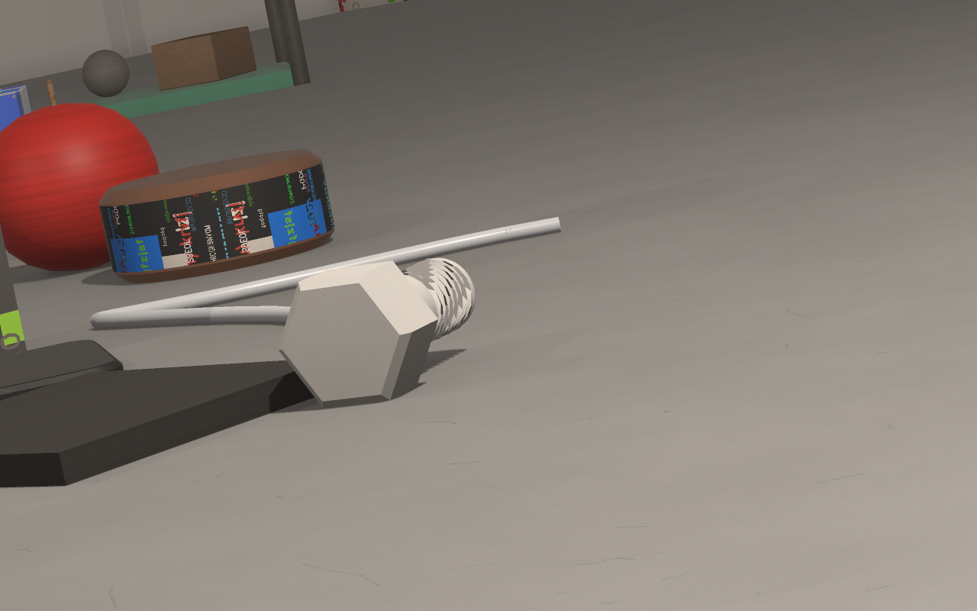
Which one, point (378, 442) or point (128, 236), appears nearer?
point (378, 442)

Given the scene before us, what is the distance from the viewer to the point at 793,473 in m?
0.53

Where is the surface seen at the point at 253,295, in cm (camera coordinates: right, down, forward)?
(-7.8, -0.3, 96.7)

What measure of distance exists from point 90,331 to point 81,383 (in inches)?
7.46

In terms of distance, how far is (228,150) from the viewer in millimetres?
1782

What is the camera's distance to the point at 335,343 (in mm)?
699

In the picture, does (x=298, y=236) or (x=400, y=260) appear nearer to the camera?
(x=400, y=260)

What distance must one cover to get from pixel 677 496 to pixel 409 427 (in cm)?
13.8

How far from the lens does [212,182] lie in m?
1.06

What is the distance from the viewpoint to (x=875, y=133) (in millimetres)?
1126

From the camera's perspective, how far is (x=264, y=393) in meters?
0.71

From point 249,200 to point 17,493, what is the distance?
0.41m

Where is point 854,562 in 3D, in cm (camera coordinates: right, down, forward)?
(5.7, 4.0, 45.3)

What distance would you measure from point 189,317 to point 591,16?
1.89m

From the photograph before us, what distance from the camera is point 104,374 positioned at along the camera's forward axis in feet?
2.57

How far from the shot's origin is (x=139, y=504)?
0.62m
